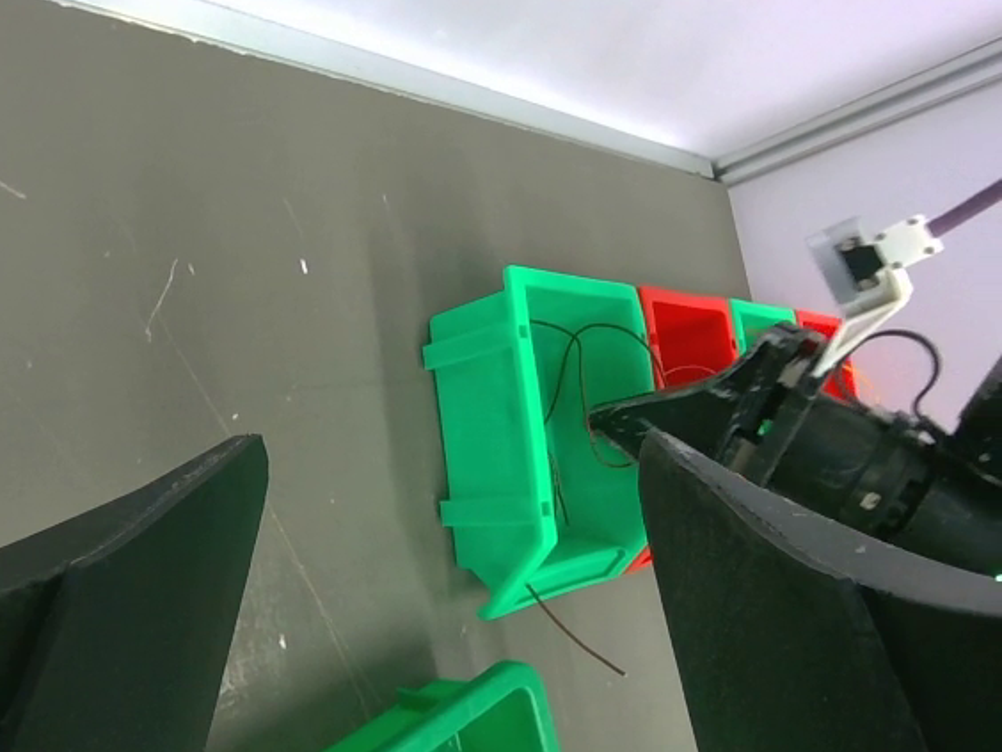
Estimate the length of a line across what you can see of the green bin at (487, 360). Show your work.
Actual size ~ 18.4 cm
Opposite edges: (528, 269), (562, 592)
Apparent size = sqrt((562 - 528)**2 + (592 - 269)**2) = 325 px
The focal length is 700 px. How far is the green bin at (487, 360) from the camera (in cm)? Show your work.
Distance from the camera = focal length * actual size / apparent size = 700 * 18.4 / 325 = 39.6 cm
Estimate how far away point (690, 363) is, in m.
0.53
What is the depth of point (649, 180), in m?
0.65
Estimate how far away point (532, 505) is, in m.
0.34
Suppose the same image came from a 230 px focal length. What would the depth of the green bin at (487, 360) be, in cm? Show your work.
Distance from the camera = focal length * actual size / apparent size = 230 * 18.4 / 325 = 13.0 cm
